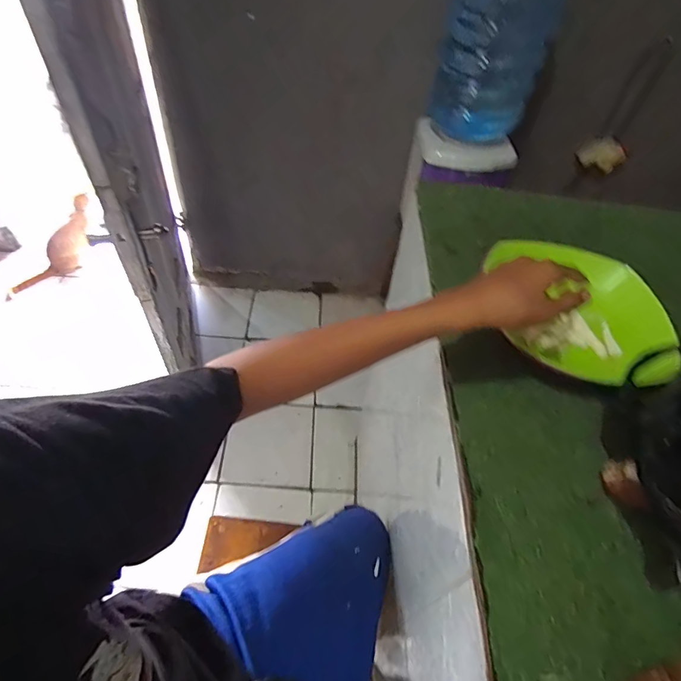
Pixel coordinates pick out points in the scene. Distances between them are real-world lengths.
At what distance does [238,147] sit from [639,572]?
1756mm

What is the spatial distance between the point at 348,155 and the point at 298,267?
0.547 meters

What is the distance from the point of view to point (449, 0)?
117.4 cm

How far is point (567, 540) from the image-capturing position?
1.319ft

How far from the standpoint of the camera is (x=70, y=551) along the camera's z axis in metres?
0.293

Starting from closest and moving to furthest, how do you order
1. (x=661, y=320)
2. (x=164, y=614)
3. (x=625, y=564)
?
1. (x=625, y=564)
2. (x=164, y=614)
3. (x=661, y=320)

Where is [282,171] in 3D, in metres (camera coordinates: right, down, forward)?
(-0.254, -0.725, 1.763)

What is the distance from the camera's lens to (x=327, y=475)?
4.872 ft

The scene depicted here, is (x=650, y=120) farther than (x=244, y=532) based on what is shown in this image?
Yes

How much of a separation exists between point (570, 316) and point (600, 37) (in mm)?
1323

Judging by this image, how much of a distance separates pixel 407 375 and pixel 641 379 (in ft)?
3.759

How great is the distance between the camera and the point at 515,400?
0.497 meters

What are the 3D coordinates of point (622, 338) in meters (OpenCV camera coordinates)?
(0.344, -0.005, 0.552)

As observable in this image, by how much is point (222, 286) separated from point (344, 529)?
5.124ft

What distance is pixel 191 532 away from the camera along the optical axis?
4.241 feet

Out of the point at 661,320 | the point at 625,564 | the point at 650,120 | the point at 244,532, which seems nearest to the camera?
the point at 625,564

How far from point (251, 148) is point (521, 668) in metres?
1.773

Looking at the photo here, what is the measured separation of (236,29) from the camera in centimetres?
129.6

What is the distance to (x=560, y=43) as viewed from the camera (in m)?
1.359

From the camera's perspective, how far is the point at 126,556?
0.314 m

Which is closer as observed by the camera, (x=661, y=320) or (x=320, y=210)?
(x=661, y=320)

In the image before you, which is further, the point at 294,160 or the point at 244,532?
the point at 294,160

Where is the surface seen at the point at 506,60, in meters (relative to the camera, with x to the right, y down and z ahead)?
(0.430, -0.732, 1.100)
